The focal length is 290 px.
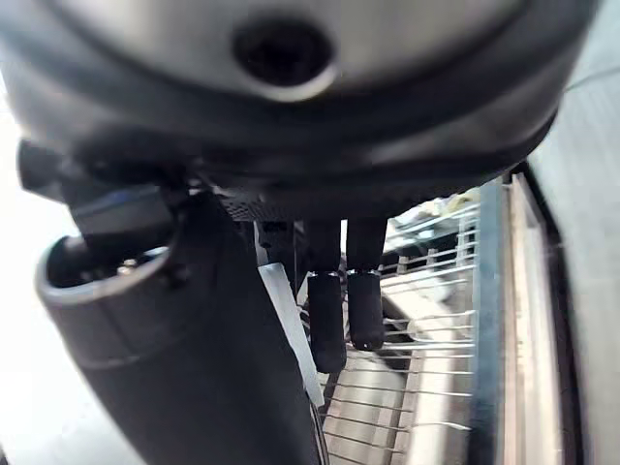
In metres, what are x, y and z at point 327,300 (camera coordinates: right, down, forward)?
(0.009, 0.029, 0.147)

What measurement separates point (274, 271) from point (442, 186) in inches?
3.05

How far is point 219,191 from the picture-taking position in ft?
0.209

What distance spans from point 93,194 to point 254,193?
0.030 m

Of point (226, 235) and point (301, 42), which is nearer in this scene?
point (301, 42)

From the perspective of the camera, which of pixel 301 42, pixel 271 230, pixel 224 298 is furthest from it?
pixel 271 230

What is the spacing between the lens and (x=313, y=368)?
11.6 centimetres

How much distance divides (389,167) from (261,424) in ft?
0.211

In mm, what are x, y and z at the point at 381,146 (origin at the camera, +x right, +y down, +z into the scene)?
(14, -19, 56)

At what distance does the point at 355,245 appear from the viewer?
0.145 metres

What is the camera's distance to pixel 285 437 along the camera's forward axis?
75mm

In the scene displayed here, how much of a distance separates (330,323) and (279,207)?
3.41 inches

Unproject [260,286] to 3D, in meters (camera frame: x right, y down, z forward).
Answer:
(-0.013, 0.011, 0.075)

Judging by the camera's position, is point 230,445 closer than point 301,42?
No

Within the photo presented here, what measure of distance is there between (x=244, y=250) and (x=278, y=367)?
0.101 ft

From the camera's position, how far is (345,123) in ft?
0.169

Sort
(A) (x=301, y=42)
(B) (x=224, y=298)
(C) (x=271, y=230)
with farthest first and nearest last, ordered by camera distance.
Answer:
(C) (x=271, y=230) → (B) (x=224, y=298) → (A) (x=301, y=42)

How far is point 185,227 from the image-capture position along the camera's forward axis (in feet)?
0.183

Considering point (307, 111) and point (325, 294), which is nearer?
point (307, 111)

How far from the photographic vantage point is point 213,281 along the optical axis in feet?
0.198

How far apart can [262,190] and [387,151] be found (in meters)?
0.028

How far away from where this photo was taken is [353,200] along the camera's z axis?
2.84 inches

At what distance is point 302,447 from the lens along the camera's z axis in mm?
81
